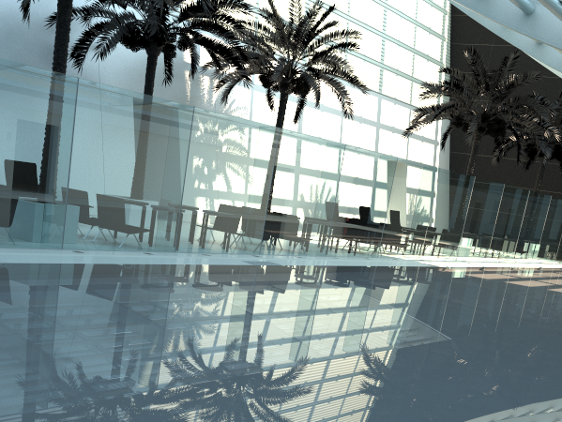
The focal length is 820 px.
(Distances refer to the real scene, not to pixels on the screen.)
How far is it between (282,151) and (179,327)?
32.9 feet

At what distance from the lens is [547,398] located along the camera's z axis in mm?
7967

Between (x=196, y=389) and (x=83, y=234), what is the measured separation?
8.03m

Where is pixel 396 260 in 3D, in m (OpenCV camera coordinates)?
(3.16, 1.37, 23.09)

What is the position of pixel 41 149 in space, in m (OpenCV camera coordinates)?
(-3.64, -0.93, 12.75)

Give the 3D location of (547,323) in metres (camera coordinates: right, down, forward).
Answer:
(4.54, 1.91, 14.28)

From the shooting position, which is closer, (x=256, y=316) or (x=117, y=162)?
(x=256, y=316)

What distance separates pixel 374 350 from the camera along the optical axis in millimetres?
9041

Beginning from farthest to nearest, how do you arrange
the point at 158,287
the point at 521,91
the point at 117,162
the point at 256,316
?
the point at 521,91 > the point at 117,162 > the point at 158,287 > the point at 256,316

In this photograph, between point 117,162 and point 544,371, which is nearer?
point 544,371

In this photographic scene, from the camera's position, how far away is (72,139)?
13.3m

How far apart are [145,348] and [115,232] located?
7255 millimetres

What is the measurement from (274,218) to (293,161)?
4.26 feet

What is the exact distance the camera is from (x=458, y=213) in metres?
26.9

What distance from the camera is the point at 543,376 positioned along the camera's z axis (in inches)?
359

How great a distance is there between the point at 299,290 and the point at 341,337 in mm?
3823

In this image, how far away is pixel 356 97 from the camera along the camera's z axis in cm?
3482

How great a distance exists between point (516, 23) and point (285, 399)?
37.3ft

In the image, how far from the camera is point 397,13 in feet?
126

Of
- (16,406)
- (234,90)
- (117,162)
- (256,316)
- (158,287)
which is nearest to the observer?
(16,406)

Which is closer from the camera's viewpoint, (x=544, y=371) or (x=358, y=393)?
(x=358, y=393)

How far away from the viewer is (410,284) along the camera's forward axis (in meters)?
17.2

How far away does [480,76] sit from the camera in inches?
1154
